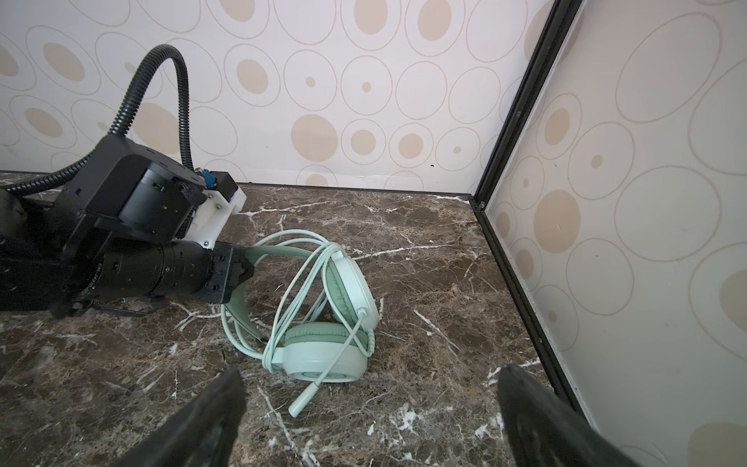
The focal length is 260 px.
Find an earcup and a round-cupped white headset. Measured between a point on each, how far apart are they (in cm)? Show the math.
Earcup: at (312, 331), depth ≈ 28.7 cm
Round-cupped white headset: at (325, 352), depth ≈ 27.2 cm
Offset across the image ≈ 2.3 cm
Depth offset = 28.7 - 27.2 = 1.5 cm
Total distance = √(offset across the image² + depth offset²) = √(2.3² + 1.5²) = 2.7 cm
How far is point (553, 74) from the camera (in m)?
0.481
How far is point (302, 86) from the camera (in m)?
0.522
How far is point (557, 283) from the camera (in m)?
0.452
